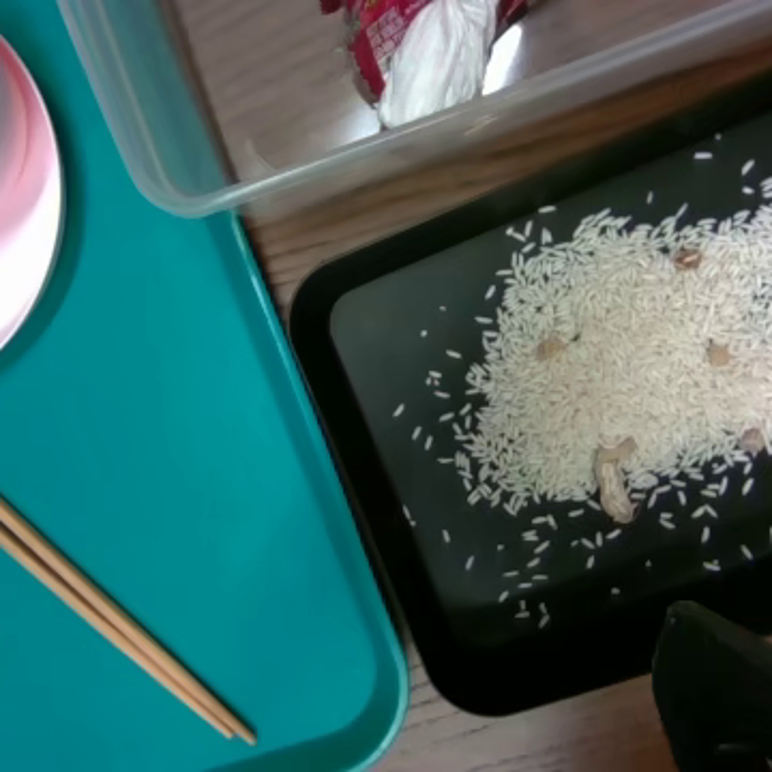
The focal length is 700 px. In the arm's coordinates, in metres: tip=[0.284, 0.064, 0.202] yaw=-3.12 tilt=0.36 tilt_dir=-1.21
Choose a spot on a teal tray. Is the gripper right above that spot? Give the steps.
Teal tray: at (134, 421)
Spot straight below the gripper: (383, 420)
Offset right in the picture ≈ -0.114 m
Offset up in the picture ≈ -0.004 m
Picture right, in the arm's axes = (cos(yaw), sin(yaw)) = (cos(-3.12), sin(-3.12)) = (-1.000, -0.022)
Picture up, in the arm's axes = (-sin(yaw), cos(yaw)) = (0.022, -1.000)
Move = offset right × picture right + offset up × picture up = -0.114 × (-1.000, -0.022) + (-0.004) × (0.022, -1.000) = (0.114, 0.007) m
Target = tip + move = (0.284, 0.064) + (0.114, 0.007) = (0.398, 0.071) m
Length of the move = √(0.114² + 0.007²) = 0.114 m
Lined up (within 0.02 m)? 0.114 ≥ 0.02, so no
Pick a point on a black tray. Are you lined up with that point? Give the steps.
Black tray: at (505, 667)
Spot straight below the gripper: (383, 420)
Offset right in the picture ≈ 0.054 m
Offset up in the picture ≈ -0.103 m
Picture right, in the arm's axes = (cos(yaw), sin(yaw)) = (cos(-3.12), sin(-3.12)) = (-1.000, -0.022)
Picture up, in the arm's axes = (-sin(yaw), cos(yaw)) = (0.022, -1.000)
Move = offset right × picture right + offset up × picture up = 0.054 × (-1.000, -0.022) + (-0.103) × (0.022, -1.000) = (-0.056, 0.102) m
Target = tip + move = (0.284, 0.064) + (-0.056, 0.102) = (0.228, 0.166) m
Length of the move = √((-0.056)² + 0.102²) = 0.116 m
Lined up (within 0.02 m)? 0.116 ≥ 0.02, so no
